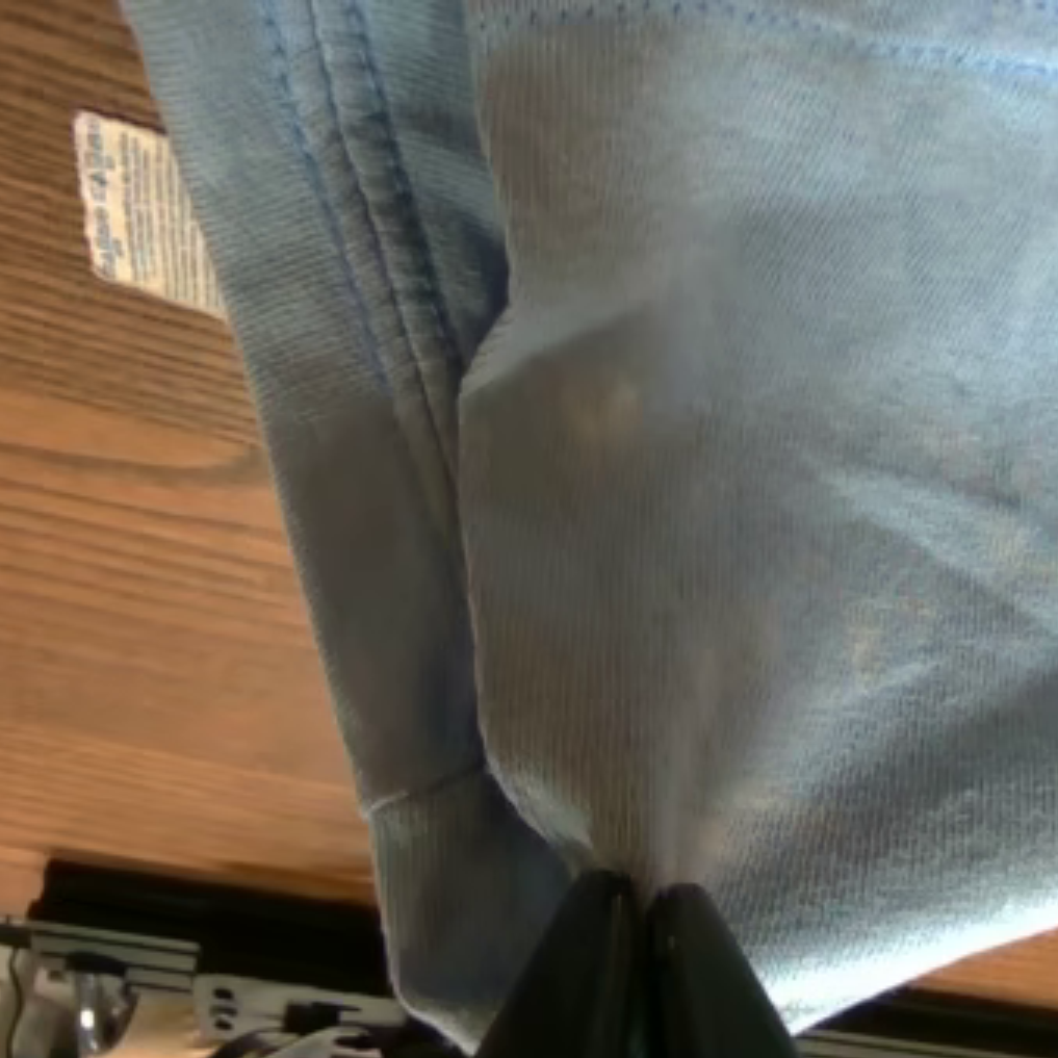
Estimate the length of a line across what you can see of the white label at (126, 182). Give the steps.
Actual size ≈ 2.7 cm
Edge pixels: (106, 116), (161, 299)
Apparent size = √((161 − 106)² + (299 − 116)²) = 191 px
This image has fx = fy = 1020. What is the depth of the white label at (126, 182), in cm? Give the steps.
Distance from the camera = focal length × actual size ÷ apparent size = 1020 × 2.7 ÷ 191 = 14.4 cm
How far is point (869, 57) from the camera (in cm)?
12.1
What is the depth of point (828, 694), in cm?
15.1
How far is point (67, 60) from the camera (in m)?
0.129
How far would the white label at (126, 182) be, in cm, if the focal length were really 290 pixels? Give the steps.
Distance from the camera = focal length × actual size ÷ apparent size = 290 × 2.7 ÷ 191 = 4.1 cm
